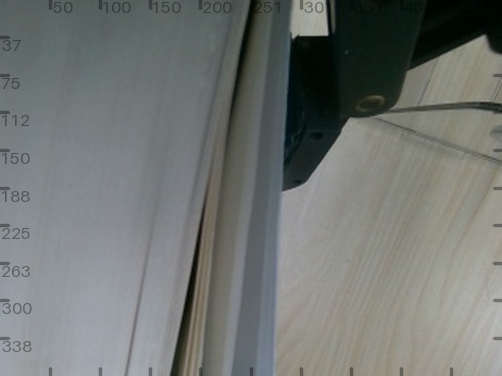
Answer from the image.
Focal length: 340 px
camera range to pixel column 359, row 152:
288mm
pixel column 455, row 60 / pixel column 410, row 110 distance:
50mm
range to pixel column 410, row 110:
285mm
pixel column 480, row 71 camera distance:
283mm
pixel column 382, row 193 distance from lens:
296mm
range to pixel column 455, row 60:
280mm
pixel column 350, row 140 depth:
286mm
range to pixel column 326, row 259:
304mm
